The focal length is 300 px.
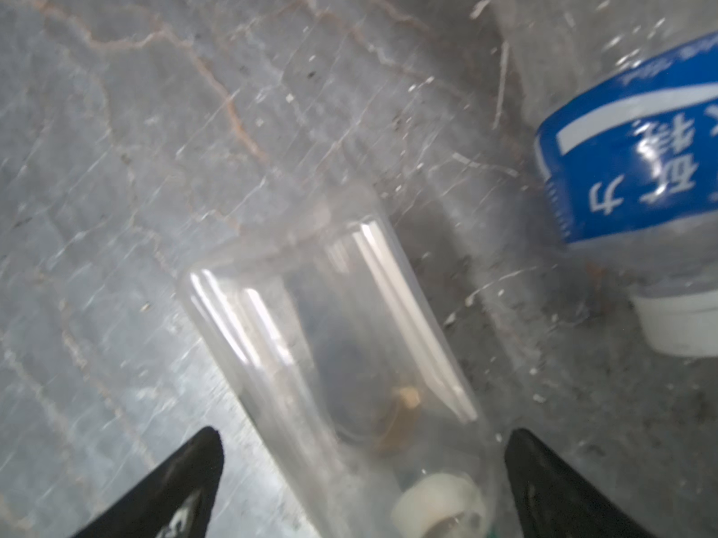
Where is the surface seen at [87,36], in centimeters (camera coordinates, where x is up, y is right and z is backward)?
(11.1, -13.8, -15.7)

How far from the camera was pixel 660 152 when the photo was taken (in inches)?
3.46

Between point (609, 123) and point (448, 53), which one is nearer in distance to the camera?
point (609, 123)

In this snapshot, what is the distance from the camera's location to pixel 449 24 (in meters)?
0.151

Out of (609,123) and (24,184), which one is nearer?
(609,123)

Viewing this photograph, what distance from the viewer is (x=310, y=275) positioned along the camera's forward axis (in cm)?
14.5

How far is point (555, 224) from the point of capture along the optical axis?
143 mm

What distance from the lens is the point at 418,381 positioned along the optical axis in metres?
0.141

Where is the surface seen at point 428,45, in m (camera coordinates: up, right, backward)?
(0.105, 0.035, -0.150)

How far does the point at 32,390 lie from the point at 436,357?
191 mm

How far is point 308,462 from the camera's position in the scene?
140mm

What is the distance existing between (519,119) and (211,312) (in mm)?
173

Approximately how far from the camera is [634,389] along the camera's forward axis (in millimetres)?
137

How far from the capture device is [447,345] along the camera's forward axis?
0.141 meters

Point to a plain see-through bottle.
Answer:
(327,349)

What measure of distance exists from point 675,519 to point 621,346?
7.4 centimetres

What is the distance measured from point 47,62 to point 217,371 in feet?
0.562
